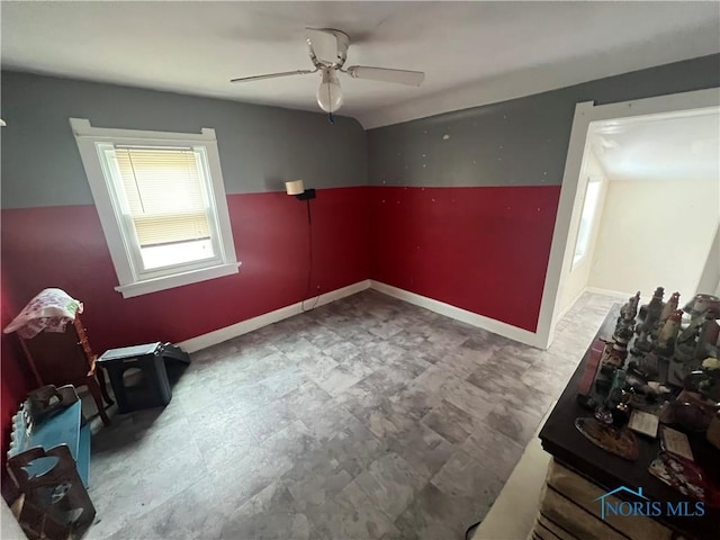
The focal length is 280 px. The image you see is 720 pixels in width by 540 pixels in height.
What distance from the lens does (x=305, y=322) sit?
3.26 m

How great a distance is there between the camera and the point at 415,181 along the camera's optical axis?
3.22m

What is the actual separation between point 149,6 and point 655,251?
4.91 metres

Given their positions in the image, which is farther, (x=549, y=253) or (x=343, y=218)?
(x=343, y=218)

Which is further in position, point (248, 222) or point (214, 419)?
point (248, 222)

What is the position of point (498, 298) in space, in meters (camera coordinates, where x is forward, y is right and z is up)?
(2.83, 1.41, -0.29)

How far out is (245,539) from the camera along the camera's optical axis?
1.28 metres

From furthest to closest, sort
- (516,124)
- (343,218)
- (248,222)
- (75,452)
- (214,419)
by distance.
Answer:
(343,218), (248,222), (516,124), (214,419), (75,452)

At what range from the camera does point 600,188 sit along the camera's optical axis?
3.28 m

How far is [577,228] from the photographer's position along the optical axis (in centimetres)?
266

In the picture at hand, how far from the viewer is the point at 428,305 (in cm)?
350

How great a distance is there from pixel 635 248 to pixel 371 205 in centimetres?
329

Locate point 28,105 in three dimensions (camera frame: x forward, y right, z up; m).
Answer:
(1.77, -2.11, 1.05)

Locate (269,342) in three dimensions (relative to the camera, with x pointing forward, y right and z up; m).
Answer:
(2.86, -0.93, -0.75)

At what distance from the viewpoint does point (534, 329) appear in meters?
2.63

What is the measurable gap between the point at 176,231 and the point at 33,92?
1.15 m

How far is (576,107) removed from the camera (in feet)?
6.64

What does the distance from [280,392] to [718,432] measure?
2.21 metres

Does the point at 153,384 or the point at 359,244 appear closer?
the point at 153,384

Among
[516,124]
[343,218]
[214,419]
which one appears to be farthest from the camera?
[343,218]

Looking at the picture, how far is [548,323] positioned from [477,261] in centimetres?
84

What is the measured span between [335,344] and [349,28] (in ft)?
7.91

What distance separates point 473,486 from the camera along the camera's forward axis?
148cm
